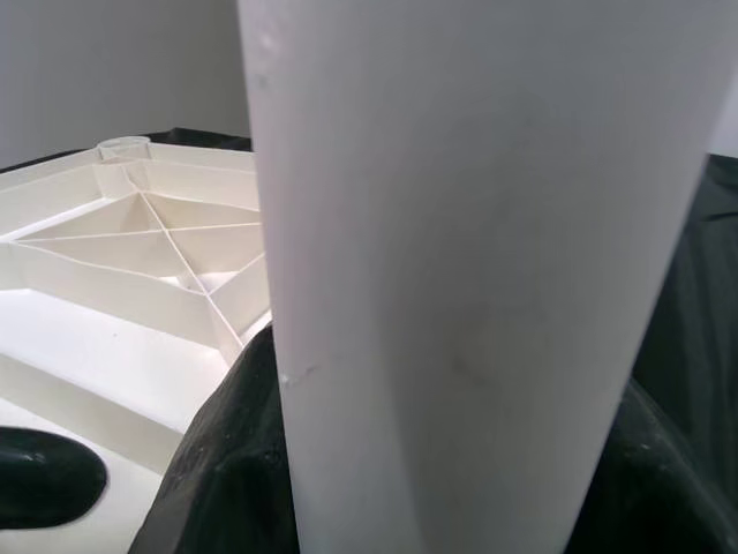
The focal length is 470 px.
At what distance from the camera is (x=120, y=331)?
0.26 meters

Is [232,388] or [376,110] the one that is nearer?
[376,110]

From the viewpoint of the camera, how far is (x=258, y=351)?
0.07 m

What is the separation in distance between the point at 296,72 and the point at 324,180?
0.43 inches

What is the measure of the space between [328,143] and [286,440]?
0.04 m

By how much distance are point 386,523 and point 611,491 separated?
0.03 m

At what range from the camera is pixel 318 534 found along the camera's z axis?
60mm

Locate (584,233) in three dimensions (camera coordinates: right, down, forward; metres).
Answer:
(0.022, -0.004, 0.049)

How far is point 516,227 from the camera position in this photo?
0.05 meters

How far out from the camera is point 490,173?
46mm

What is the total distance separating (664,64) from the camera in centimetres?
4.4

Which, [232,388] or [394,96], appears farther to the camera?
[232,388]

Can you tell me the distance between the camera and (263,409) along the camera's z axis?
62mm

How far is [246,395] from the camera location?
0.210 ft

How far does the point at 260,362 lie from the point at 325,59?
4.4 cm

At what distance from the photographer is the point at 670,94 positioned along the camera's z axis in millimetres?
46

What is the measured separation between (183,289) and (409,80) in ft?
0.76

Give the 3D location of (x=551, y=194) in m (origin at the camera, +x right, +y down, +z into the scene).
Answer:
(0.018, -0.008, 0.047)

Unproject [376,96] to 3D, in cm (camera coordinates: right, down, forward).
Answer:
(0.1, -1.6, 4.5)
